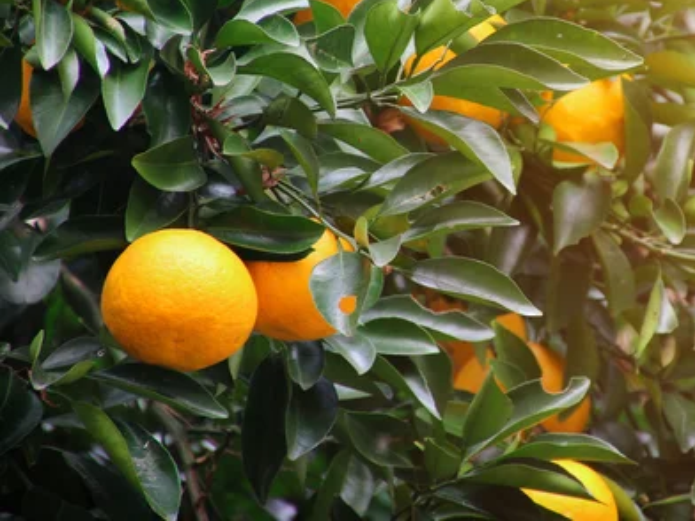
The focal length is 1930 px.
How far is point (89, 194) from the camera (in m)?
0.91
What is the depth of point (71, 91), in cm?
82.4
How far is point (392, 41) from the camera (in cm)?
86.5
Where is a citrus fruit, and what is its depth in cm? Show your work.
Location: (179, 300)
Endpoints: (103, 284), (254, 316)
Size in pixels = sqrt((254 - 103)**2 + (316 - 284)**2) = 154 px
Physical size ~ 6.6 cm
Distance = focal length * physical size / size in pixels = 1930 * 6.6 / 154 = 82.7 cm
